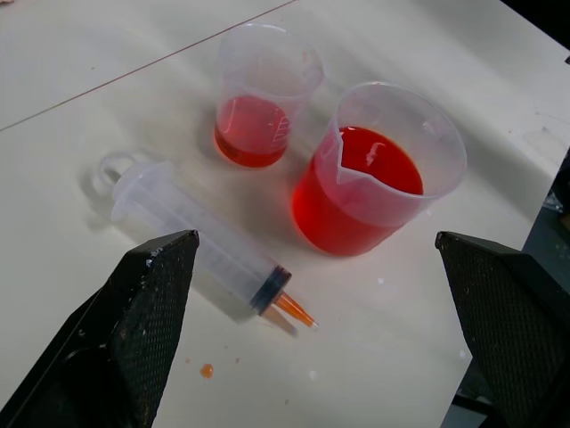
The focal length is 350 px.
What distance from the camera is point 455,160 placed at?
0.789ft

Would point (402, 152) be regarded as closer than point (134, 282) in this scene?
No

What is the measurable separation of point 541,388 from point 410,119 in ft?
0.752

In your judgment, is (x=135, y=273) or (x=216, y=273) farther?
(x=216, y=273)

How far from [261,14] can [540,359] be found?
453 mm

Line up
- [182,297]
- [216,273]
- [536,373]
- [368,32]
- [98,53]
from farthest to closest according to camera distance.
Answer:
[368,32] → [98,53] → [216,273] → [182,297] → [536,373]

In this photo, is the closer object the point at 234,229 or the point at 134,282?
the point at 134,282

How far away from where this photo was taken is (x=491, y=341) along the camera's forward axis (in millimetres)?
76

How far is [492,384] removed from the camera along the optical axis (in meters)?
0.074

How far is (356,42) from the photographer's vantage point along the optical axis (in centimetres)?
44.6

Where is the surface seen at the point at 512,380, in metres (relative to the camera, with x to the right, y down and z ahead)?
(0.045, 0.033, 0.069)

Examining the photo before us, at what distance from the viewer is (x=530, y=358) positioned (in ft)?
0.213

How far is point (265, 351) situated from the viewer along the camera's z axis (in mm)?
239

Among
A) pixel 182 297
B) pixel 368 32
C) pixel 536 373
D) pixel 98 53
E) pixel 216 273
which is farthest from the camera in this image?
pixel 368 32

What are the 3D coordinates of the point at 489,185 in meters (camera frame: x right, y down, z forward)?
(0.226, -0.033, 0.383)

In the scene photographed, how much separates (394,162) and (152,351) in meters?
0.238

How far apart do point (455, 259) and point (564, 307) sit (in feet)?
0.103

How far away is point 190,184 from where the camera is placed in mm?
284

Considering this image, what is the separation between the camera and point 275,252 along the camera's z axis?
27.5cm

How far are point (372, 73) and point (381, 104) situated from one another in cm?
19.2

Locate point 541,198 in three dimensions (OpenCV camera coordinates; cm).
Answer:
(29.8, -2.0, 40.0)

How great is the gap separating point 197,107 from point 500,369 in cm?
31.5

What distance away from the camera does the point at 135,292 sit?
2.52 inches
